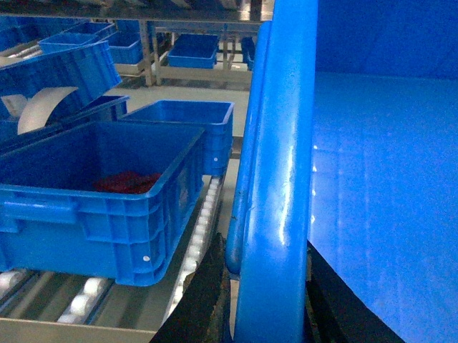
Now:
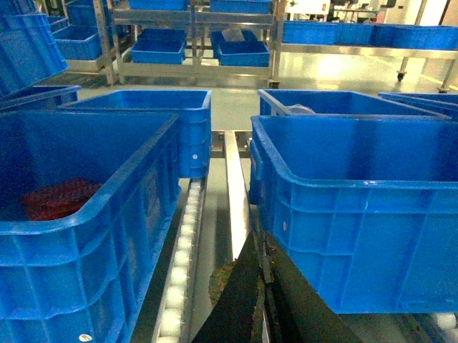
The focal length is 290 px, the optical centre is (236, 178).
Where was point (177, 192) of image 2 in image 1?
[200, 185]
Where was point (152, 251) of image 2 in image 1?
[181, 223]
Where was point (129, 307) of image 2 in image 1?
[167, 251]
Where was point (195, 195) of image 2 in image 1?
[214, 188]
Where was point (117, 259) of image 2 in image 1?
[163, 220]
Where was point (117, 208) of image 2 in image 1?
[165, 191]
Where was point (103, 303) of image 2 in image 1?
[155, 242]
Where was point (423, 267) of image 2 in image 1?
hidden
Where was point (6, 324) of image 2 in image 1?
[110, 244]
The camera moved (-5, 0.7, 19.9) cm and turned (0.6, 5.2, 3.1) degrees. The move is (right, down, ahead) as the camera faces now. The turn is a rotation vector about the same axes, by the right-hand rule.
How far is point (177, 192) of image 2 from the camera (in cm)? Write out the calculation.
Match in image 1: (200, 185)
Lens distortion: small
With the camera's turn undone = (200, 185) rotated by (-0.6, -5.2, -3.1) degrees = (173, 191)
Parallax in x = 173 - 177 = -4 px, too small to triangulate
Estimated depth ≈ 58.0 cm
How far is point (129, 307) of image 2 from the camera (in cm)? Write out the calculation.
Match in image 1: (167, 251)
Lens distortion: small
With the camera's turn undone = (167, 251) rotated by (-0.6, -5.2, -3.1) degrees = (143, 261)
Parallax in y = 261 - 307 = -46 px
Pixels from centre = 261 - 178 = 83 px
Depth = (focal length × move down - pixels from centre × move ahead) / parallax = (290 × 0.7 - 83 × 19.9) / (-46) = (203 - 1651.7) / (-46) = -1448.7 / (-46) = 31.5 cm
